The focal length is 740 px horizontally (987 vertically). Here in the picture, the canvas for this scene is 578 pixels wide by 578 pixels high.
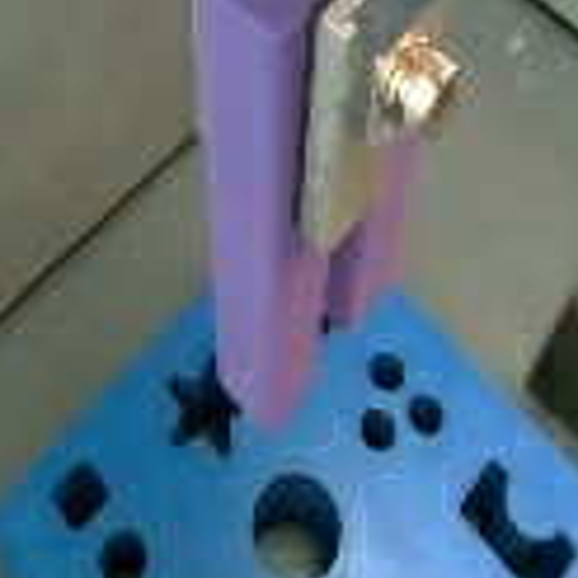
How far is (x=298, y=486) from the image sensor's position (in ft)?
1.221

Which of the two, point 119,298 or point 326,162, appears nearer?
point 326,162

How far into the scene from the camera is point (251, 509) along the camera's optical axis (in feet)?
1.163

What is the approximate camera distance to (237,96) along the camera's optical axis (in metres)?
0.127

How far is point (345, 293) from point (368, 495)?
0.182m

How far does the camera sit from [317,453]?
1.214 feet

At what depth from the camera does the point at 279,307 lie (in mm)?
161

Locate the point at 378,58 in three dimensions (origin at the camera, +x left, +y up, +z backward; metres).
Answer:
(-0.013, 0.026, -0.110)

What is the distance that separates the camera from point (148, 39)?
467 mm

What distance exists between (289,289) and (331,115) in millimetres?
45

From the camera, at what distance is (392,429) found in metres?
0.384

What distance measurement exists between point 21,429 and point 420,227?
0.272 m

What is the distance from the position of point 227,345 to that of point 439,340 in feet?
0.783

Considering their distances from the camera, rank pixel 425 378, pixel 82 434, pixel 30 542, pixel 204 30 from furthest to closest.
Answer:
pixel 425 378 → pixel 82 434 → pixel 30 542 → pixel 204 30

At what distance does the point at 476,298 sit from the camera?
47.8 cm

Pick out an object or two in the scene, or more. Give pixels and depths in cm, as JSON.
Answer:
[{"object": "blue block", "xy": [406, 519], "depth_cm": 35.9}]

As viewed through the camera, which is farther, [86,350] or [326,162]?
[86,350]

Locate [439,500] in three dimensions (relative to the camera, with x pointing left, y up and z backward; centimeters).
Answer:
(-7.3, -7.8, -36.4)
